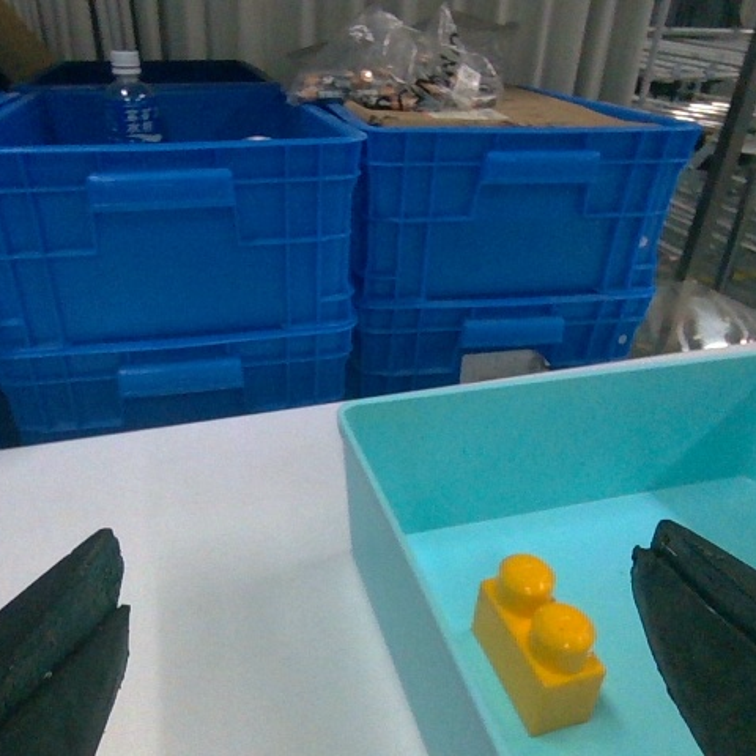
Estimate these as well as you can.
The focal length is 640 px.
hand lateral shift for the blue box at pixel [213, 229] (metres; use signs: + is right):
-0.099
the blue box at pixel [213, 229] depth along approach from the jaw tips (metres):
0.421
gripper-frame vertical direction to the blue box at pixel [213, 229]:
down
